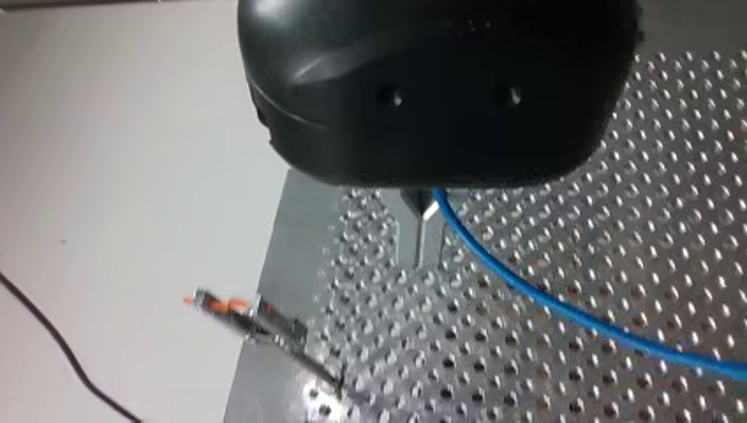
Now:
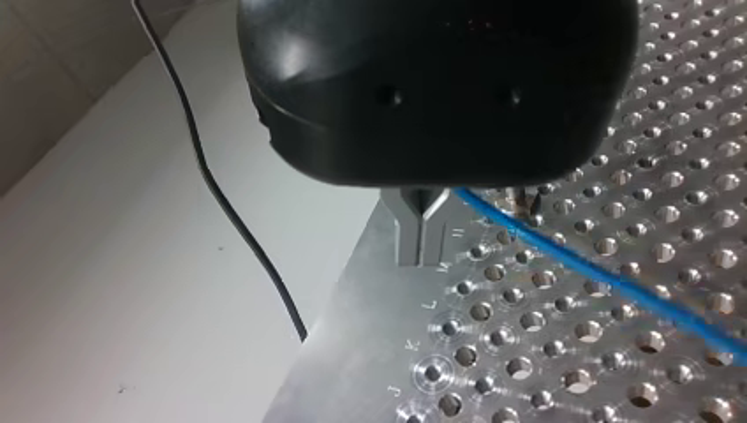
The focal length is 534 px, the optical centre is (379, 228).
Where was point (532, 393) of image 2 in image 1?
out of view
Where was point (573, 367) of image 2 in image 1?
out of view
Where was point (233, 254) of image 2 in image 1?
[81, 253]
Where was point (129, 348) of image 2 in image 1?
out of view
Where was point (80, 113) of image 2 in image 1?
out of view
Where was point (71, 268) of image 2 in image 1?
out of view
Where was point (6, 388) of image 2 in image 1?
out of view
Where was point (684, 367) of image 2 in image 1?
out of view
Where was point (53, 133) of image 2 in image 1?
out of view
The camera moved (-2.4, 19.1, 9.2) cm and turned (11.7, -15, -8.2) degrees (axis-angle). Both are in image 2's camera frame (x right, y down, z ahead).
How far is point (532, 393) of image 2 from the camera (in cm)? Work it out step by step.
Same point in image 1: out of view, so can't triangulate
Depth by eye ≈ 18.6 cm
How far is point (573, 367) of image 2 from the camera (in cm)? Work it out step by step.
Same point in image 1: out of view, so can't triangulate
Depth by eye ≈ 18.8 cm
